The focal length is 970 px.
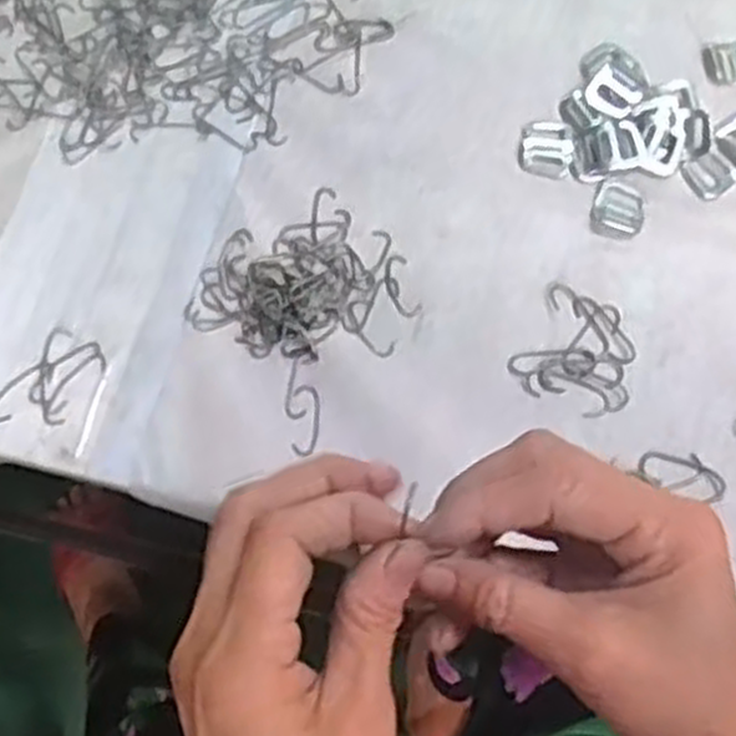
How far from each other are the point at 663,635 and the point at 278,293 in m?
0.264

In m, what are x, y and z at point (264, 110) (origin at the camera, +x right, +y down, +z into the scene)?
(-0.055, -0.138, 0.512)

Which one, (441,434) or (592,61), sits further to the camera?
(592,61)

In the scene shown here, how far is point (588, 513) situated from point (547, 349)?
0.209m

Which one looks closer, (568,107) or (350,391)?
(350,391)

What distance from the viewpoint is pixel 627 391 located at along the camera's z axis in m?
0.477

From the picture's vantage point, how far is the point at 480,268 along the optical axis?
49.2 cm

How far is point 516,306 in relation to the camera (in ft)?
1.600

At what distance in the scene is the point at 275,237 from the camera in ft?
1.604

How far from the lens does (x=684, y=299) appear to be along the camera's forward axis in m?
0.496

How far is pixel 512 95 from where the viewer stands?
1.729ft

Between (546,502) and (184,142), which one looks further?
(184,142)

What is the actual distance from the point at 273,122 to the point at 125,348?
145mm

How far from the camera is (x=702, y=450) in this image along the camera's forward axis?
47.2 centimetres

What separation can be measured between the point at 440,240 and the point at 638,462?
14.6 cm

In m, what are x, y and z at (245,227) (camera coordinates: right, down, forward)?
(-0.062, -0.072, 0.490)

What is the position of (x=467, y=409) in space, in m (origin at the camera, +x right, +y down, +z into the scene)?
(0.048, 0.020, 0.471)

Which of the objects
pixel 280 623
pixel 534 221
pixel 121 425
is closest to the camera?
pixel 280 623

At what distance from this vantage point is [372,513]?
0.273 metres

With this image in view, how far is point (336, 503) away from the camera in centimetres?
27.0

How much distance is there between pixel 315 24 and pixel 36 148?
0.166 m

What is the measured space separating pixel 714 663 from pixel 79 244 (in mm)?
350

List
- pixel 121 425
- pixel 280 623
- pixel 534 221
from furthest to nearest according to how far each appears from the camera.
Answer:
pixel 534 221
pixel 121 425
pixel 280 623
